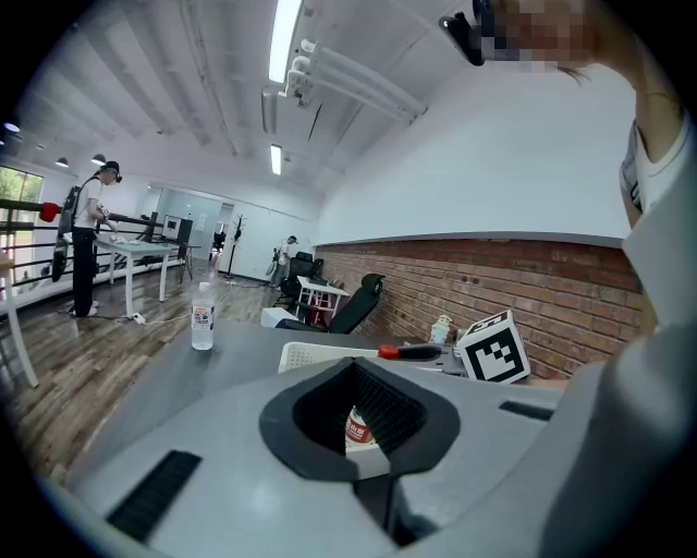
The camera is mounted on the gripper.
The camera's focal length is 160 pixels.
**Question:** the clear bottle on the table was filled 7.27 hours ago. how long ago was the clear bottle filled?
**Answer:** 7.27 hours ago

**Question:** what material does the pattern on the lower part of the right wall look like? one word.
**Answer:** brick

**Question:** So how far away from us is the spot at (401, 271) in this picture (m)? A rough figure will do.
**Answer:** 1.3 metres

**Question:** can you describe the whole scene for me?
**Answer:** a gripper is held over a grey table with a clear bottle, a red and black handled item and a cube with a black and white marker on it. behind it is a big room with a wood-look floor, white walls and long ceiling lights. a person stands at a white table on the left, another is further back, and someone is partly visible close up on the right.

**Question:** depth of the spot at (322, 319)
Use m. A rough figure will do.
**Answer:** 2.8 metres

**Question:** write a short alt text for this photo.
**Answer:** a fisheye view from a gripper over a grey table in a bright, open workspace with people in the background.

